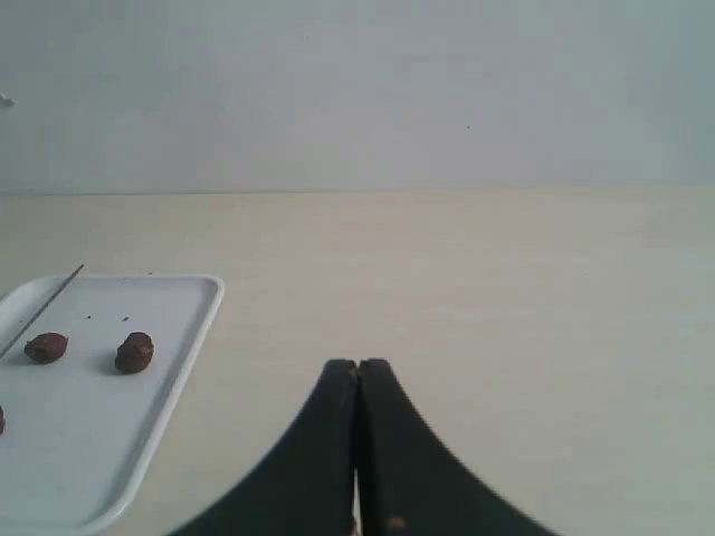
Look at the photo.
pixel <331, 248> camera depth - 57.4 centimeters.
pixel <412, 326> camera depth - 45.5 centimeters.
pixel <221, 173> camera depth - 69.6 centimeters.
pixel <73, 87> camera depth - 65.1 centimeters.
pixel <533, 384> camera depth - 39.4 centimeters.
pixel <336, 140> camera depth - 66.5 centimeters.
